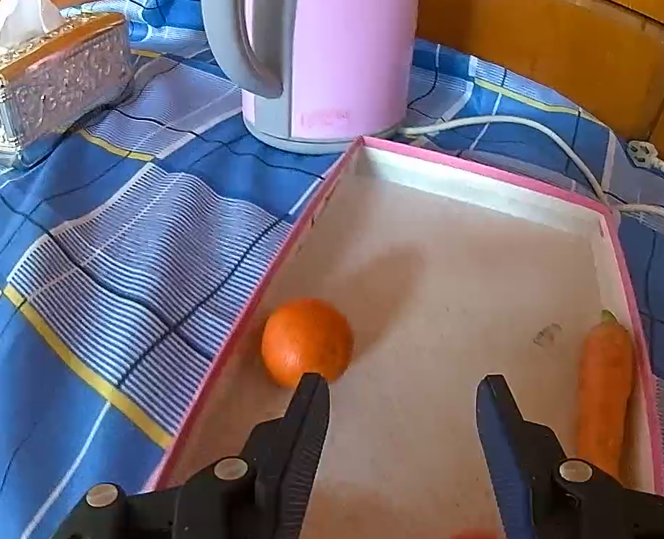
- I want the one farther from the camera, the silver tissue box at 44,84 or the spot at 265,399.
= silver tissue box at 44,84
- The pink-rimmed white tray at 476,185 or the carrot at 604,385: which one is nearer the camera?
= carrot
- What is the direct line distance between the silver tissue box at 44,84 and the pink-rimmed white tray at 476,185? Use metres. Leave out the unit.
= 0.370
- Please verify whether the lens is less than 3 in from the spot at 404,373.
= no
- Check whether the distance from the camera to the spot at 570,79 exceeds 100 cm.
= no
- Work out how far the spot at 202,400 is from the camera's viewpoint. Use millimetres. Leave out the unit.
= 152
